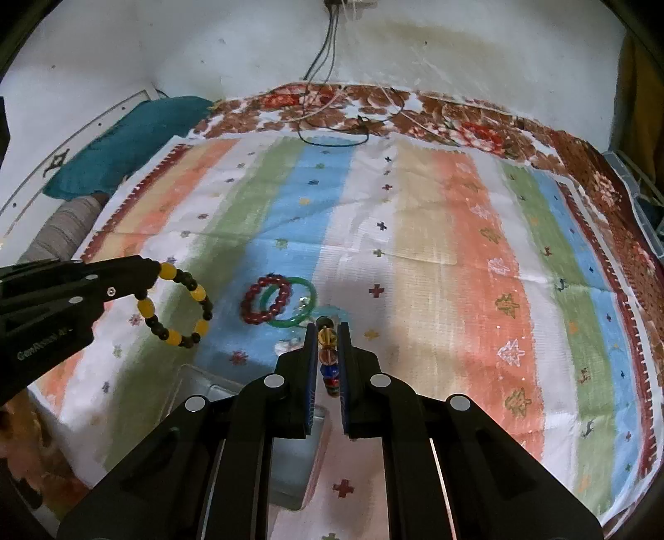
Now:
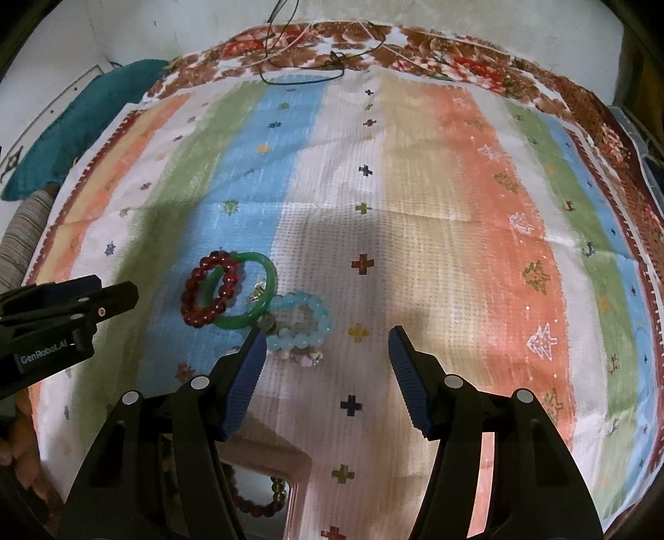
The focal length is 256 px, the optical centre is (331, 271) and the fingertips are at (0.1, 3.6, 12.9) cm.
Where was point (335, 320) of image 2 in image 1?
[355, 326]
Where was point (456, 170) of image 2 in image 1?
[450, 226]
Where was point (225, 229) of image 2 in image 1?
[276, 259]
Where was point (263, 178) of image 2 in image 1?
[306, 225]
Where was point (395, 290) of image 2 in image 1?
[398, 309]
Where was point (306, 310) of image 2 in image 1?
[335, 318]
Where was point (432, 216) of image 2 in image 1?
[427, 261]
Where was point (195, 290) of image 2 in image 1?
[252, 299]
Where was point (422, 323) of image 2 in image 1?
[415, 332]
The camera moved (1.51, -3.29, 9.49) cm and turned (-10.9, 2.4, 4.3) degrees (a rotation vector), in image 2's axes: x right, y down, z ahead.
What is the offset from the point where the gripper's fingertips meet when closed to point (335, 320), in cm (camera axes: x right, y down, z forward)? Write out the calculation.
Match in image 1: (355, 326)
Lens distortion: small
Corrected for the turn = (355, 326) rotated by (10.9, -2.4, -4.3) degrees = (346, 275)
Parallax in y = 275 - 320 = -45 px
Pixels from centre = 275 - 271 = 4 px
Depth = (focal length · move down - pixels from centre · move ahead) / parallax = (256 · (-3.29) - 4 · 9.49) / (-45) = (-842.24 - 37.96) / (-45) = -880.2 / (-45) = 19.6 cm
Right of the camera = (x - centre x) · depth / focal length = (335 - 331) · 19.6 / 256 = 0.3 cm
Down from the camera = (y - centre y) · depth / focal length = (320 - 271) · 19.6 / 256 = 3.8 cm
Offset = (right, down, depth) - fingertips = (0.3, 3.8, 19.6) - (0.1, 3.6, 12.9) = (0.2, 0.2, 6.7) cm
Between the fingers? no
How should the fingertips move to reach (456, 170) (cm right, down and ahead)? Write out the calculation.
Match in image 1: (450, 226)
Lens distortion: too large to triangulate
Depth ≈ 26.8 cm
Right of the camera ≈ 15.3 cm
Down from the camera ≈ -12.4 cm
Offset = (right, down, depth) - fingertips = (15.3, -12.4, 26.8) - (0.1, 3.6, 12.9) = (15.2, -16.0, 13.9) cm
Between the fingers? no
